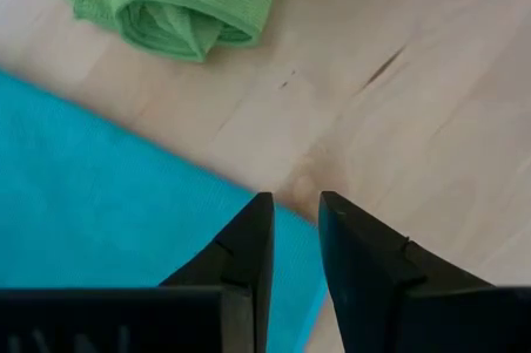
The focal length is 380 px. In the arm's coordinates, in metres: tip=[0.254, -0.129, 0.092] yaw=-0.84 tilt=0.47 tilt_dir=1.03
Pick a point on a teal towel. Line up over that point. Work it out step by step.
Teal towel: at (53, 184)
Where the gripper would land: (302, 199)
Offset right in the picture ≈ -0.158 m
Offset up in the picture ≈ 0.008 m
Picture right, in the arm's axes = (cos(yaw), sin(yaw)) = (cos(-0.84), sin(-0.84)) = (0.667, -0.745)
Picture up, in the arm's axes = (-sin(yaw), cos(yaw)) = (0.745, 0.667)
Move = offset right × picture right + offset up × picture up = -0.158 × (0.667, -0.745) + 0.008 × (0.745, 0.667) = (-0.099, 0.123) m
Goal = tip + move = (0.254, -0.129) + (-0.099, 0.123) = (0.155, -0.006) m
Distance to move = √((-0.099)² + 0.123²) = 0.158 m
Lined up already (within 0.02 m)? 0.158 ≥ 0.02, so no
